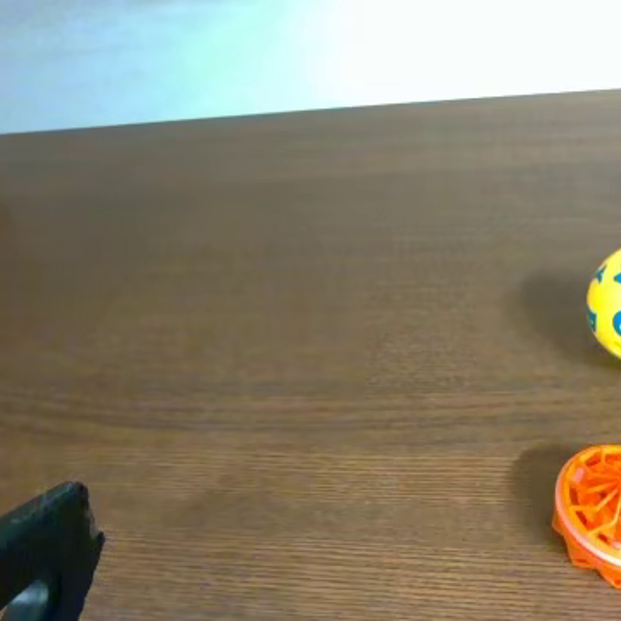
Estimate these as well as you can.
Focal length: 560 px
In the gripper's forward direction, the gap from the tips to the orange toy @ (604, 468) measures 105 mm.
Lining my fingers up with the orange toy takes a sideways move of 96 mm to the right.
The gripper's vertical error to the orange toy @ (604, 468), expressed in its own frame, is 85 mm down.
